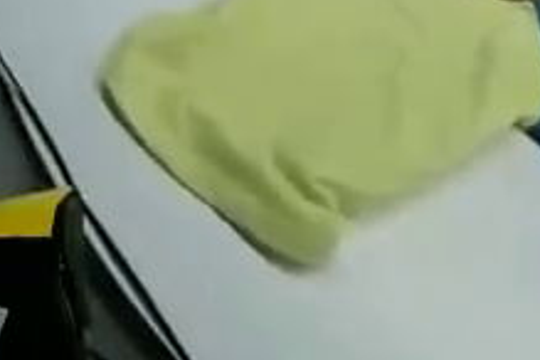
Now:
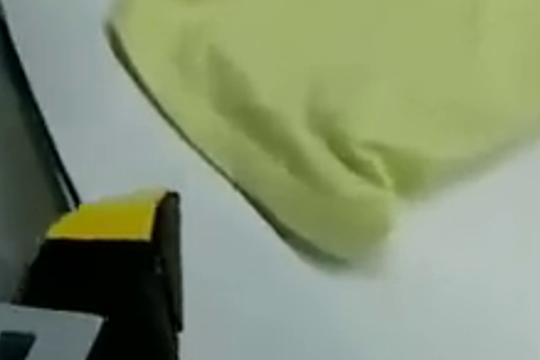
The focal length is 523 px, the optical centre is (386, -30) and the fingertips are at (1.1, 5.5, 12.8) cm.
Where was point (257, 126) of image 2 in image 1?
[229, 165]
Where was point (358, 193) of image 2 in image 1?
[315, 217]
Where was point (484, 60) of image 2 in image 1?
[404, 121]
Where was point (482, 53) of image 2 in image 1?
[402, 116]
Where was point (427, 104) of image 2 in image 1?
[362, 153]
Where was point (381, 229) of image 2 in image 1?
[333, 245]
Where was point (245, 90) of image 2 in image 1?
[219, 138]
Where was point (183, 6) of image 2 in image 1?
[163, 72]
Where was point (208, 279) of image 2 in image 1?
[200, 280]
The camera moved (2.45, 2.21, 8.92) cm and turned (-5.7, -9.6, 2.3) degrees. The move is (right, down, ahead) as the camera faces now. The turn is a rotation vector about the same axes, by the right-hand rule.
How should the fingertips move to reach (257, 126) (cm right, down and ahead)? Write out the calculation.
In image 1: (229, 165)
Lens distortion: too large to triangulate
Estimated depth ≈ 24.9 cm
Right of the camera ≈ -6.5 cm
Down from the camera ≈ 7.9 cm
From the fingertips = (right, down, depth) - fingertips = (-6.5, 7.9, 24.9) - (1.1, 5.5, 12.8) = (-7.6, 2.4, 12.1) cm
Between the fingers? no
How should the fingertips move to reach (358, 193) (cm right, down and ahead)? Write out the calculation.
In image 1: (315, 217)
Lens distortion: too large to triangulate
Estimated depth ≈ 20.9 cm
Right of the camera ≈ -1.2 cm
Down from the camera ≈ 9.5 cm
From the fingertips = (right, down, depth) - fingertips = (-1.2, 9.5, 20.9) - (1.1, 5.5, 12.8) = (-2.3, 4.0, 8.1) cm
Between the fingers? no
